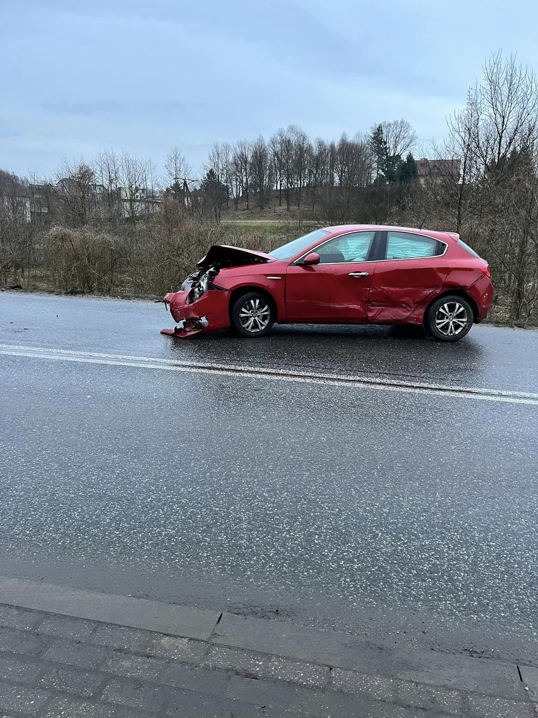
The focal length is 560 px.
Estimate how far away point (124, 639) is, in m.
2.289
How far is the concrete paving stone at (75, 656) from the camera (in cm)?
219.1
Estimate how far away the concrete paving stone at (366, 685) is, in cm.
210.0
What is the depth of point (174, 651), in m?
2.236
